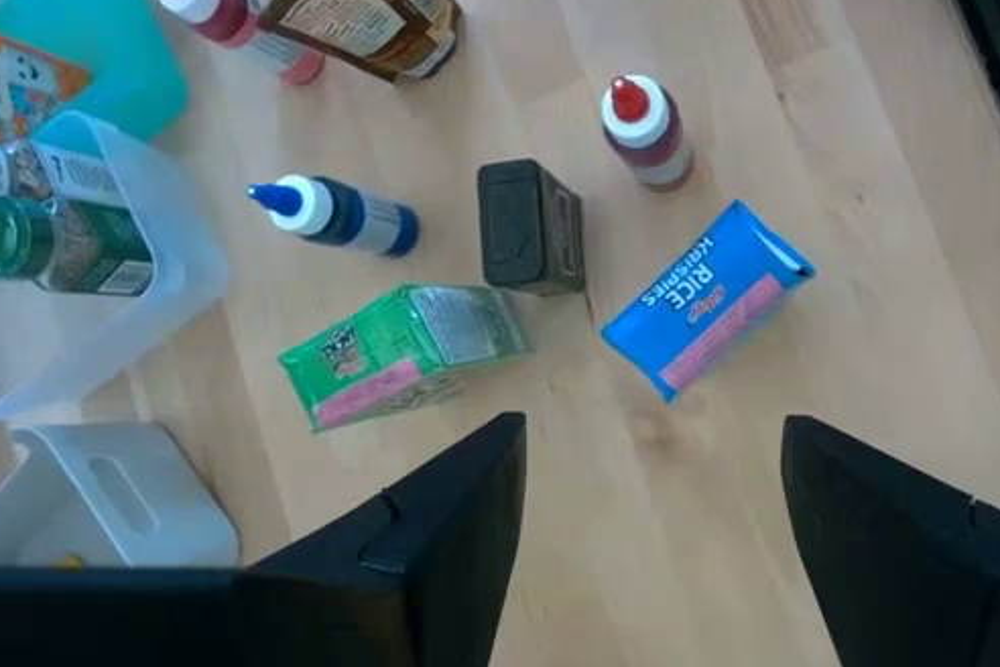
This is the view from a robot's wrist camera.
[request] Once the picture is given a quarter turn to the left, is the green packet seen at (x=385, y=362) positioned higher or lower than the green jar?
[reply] higher
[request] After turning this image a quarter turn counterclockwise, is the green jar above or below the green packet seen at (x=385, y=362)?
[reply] below
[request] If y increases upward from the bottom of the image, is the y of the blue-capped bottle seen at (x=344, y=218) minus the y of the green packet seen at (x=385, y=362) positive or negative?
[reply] positive
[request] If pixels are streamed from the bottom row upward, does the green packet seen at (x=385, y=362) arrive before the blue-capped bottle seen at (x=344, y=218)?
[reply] yes
